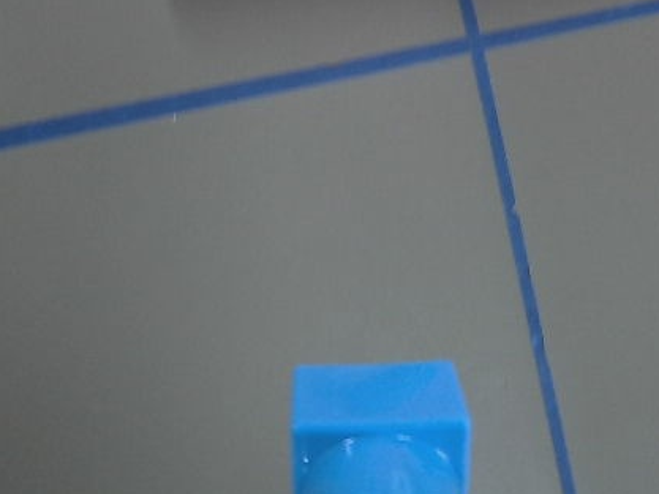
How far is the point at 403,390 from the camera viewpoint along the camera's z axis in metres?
0.159

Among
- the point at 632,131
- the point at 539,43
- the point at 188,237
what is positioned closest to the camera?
the point at 188,237

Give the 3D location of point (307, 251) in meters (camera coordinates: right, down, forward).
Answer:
(-0.012, 0.003, 0.404)

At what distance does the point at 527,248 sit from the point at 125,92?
25.7 cm

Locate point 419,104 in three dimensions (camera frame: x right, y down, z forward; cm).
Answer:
(5.3, -8.3, 42.8)

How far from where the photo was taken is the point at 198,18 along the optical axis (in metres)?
0.377

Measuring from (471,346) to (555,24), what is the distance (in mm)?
211

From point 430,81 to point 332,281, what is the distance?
0.132 meters

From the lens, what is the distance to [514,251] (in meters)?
0.456

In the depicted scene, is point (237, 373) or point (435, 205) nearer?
point (237, 373)

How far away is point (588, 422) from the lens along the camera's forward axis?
481 millimetres

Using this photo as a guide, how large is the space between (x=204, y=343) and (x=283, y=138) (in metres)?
0.117

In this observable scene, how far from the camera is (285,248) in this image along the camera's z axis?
1.311 ft

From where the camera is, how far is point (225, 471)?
39.1 cm

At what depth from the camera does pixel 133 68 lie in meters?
0.366

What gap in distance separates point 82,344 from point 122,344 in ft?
0.062

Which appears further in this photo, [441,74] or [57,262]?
[441,74]

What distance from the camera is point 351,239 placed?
414 millimetres

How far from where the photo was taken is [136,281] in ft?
1.215

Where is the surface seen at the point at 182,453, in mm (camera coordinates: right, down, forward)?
(-75, 106, 382)

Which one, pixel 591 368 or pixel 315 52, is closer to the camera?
pixel 315 52

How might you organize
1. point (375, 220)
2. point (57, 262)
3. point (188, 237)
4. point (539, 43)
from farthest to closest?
point (539, 43) → point (375, 220) → point (188, 237) → point (57, 262)

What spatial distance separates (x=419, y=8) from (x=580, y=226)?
0.572 feet
